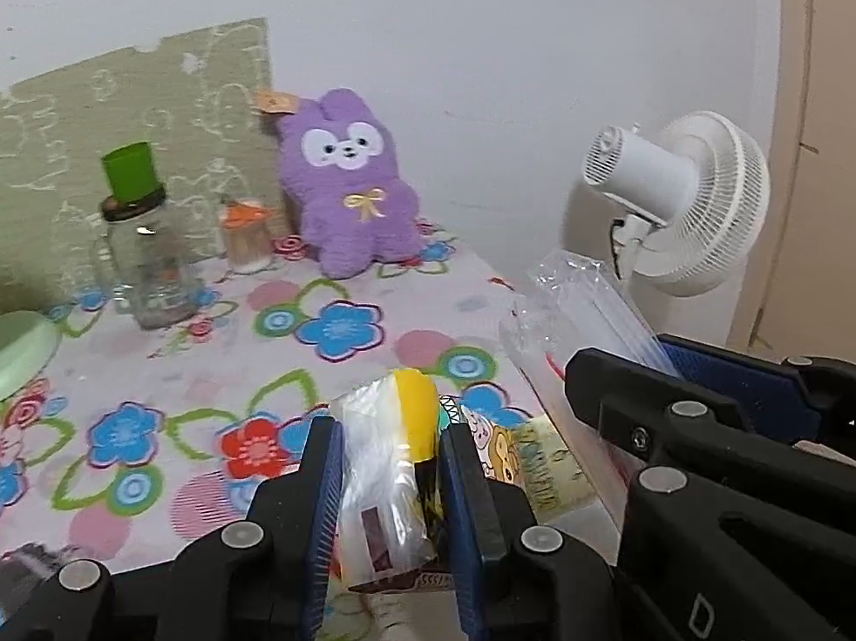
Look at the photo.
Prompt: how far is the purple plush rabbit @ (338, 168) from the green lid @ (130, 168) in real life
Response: 22.1 centimeters.

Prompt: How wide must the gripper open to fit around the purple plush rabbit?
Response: 12.1 centimeters.

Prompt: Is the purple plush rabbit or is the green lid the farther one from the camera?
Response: The purple plush rabbit.

